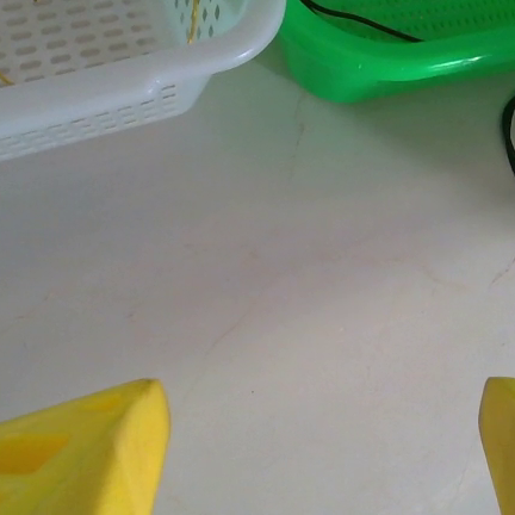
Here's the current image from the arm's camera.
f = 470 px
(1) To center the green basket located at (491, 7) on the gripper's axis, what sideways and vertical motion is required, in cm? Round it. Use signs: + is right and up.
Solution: [12, 7]
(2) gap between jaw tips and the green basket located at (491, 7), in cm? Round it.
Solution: 33
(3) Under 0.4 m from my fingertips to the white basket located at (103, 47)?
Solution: Yes.
